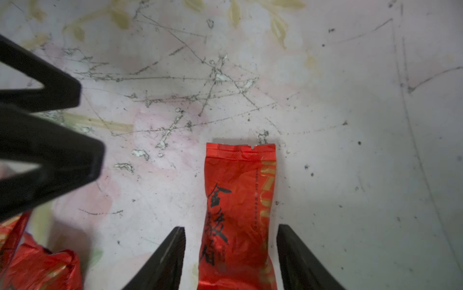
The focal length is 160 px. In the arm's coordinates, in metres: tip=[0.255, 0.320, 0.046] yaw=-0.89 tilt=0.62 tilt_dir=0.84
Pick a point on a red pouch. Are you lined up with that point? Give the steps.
Red pouch: pixel (235, 263)
Going straight down, the gripper lands at: (231, 230)
Error right in the image ≈ 0.003 m
Error up in the image ≈ -0.018 m
Image right, in the arm's axes = (cos(yaw), sin(yaw)) = (cos(-0.89), sin(-0.89)) = (0.629, -0.777)
Image up, in the arm's axes = (-sin(yaw), cos(yaw)) = (0.777, 0.629)
Move = error right × image right + error up × image up = 0.003 × (0.629, -0.777) + (-0.018) × (0.777, 0.629) = (-0.012, -0.014) m
Goal = tip + move = (0.255, 0.320) + (-0.012, -0.014) = (0.243, 0.306) m
Distance to move = √((-0.012)² + (-0.014)²) = 0.018 m
Lined up (within 0.02 m)? 0.018 < 0.02, so yes
